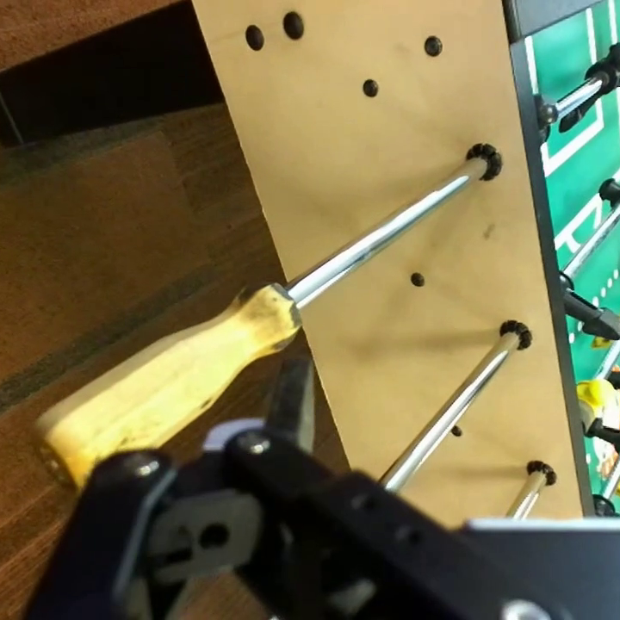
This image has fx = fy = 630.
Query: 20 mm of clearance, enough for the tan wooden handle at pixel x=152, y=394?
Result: no
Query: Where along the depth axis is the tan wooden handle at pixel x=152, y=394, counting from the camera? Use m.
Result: About 0.249 m.
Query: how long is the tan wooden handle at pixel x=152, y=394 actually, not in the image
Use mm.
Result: I'd say 124 mm.
